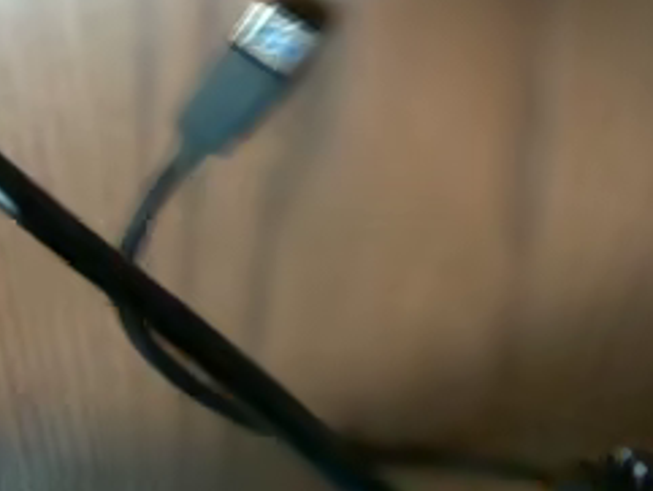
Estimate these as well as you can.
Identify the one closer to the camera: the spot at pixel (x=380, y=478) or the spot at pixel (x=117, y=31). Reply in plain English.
Comparing how far the spot at pixel (x=380, y=478) and the spot at pixel (x=117, y=31) are from the camera, the nearer is the spot at pixel (x=117, y=31).
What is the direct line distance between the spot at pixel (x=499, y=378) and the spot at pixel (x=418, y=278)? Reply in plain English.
The spot at pixel (x=418, y=278) lies at a distance from the spot at pixel (x=499, y=378) of about 0.039m.
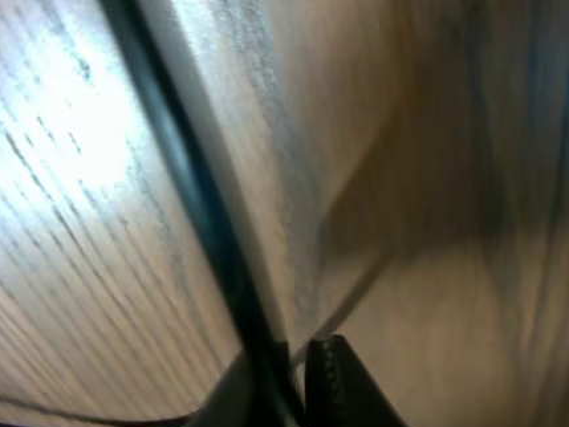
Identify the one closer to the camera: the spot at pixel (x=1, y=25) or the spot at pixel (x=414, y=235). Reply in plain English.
Comparing how far the spot at pixel (x=1, y=25) and the spot at pixel (x=414, y=235) are from the camera, the nearer is the spot at pixel (x=1, y=25).
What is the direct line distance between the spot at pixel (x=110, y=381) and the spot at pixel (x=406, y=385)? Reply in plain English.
The spot at pixel (x=406, y=385) lies at a distance from the spot at pixel (x=110, y=381) of about 0.101m.
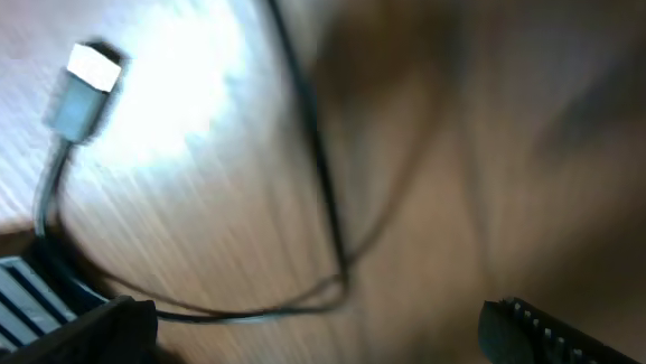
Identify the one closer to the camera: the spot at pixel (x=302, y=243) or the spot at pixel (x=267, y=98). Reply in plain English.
Comparing how far the spot at pixel (x=302, y=243) and the spot at pixel (x=267, y=98) are from the camera, the nearer is the spot at pixel (x=267, y=98).
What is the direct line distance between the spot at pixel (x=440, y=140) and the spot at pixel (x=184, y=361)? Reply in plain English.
The spot at pixel (x=184, y=361) lies at a distance from the spot at pixel (x=440, y=140) of about 0.211m.
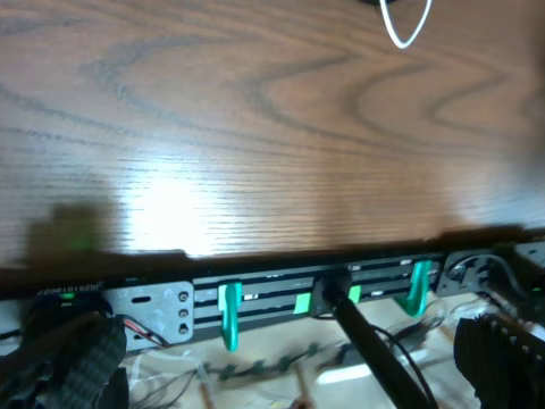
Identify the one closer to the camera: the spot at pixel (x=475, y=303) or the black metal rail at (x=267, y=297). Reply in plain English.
Comparing how far the spot at pixel (x=475, y=303) and the black metal rail at (x=267, y=297) are from the camera, the nearer is the black metal rail at (x=267, y=297).
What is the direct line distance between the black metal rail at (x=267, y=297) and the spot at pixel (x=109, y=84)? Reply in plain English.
The spot at pixel (x=109, y=84) lies at a distance from the black metal rail at (x=267, y=297) of about 0.239m.
